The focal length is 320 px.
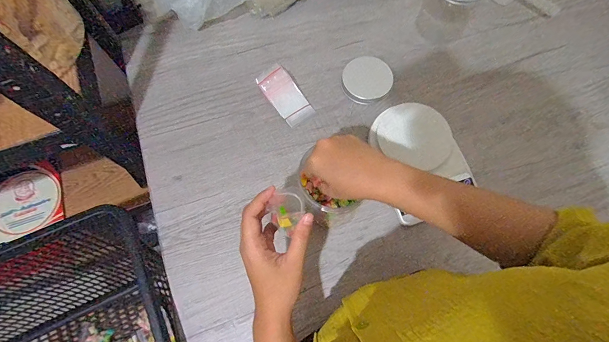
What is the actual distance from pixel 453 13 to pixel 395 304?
0.545 meters

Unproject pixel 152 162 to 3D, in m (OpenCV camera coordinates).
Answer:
(-0.249, -0.013, 0.519)

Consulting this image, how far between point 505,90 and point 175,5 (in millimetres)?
582

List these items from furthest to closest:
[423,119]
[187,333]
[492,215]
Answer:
[423,119] → [187,333] → [492,215]

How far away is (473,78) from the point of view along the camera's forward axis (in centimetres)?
55.6

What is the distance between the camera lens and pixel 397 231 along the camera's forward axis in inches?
18.51

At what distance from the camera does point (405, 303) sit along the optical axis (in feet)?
0.879

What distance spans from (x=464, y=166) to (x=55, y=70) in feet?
1.998

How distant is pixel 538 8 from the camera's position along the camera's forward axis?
0.589 metres

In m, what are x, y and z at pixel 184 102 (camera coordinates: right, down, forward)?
(-0.213, -0.122, 0.561)

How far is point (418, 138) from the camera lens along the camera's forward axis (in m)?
0.482

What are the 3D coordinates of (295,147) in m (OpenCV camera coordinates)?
(-0.015, -0.039, 0.524)

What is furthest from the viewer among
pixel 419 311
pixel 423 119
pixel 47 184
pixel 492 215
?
pixel 47 184

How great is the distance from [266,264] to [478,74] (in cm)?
49.7

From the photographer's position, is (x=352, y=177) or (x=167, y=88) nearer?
(x=352, y=177)

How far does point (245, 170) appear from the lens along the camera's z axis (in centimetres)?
51.5

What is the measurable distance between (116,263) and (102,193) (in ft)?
0.580

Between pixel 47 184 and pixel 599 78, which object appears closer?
pixel 599 78

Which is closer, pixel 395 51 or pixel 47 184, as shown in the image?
pixel 395 51

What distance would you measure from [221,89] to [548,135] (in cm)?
56.4

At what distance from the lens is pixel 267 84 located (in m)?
0.535

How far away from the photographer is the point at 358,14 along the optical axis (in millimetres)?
617

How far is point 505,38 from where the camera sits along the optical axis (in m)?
0.578
